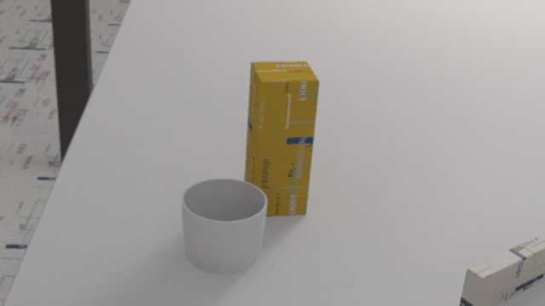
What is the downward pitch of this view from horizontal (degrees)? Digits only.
27
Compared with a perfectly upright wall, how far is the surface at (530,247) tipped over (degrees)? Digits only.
90
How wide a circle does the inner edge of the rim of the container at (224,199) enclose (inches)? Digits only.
2.2
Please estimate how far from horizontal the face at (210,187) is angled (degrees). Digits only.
88
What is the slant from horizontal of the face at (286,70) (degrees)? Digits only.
0
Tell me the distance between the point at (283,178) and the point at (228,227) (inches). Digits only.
3.6
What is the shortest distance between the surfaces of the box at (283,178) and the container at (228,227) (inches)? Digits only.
0.9
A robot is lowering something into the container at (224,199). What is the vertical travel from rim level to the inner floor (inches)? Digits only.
1.6
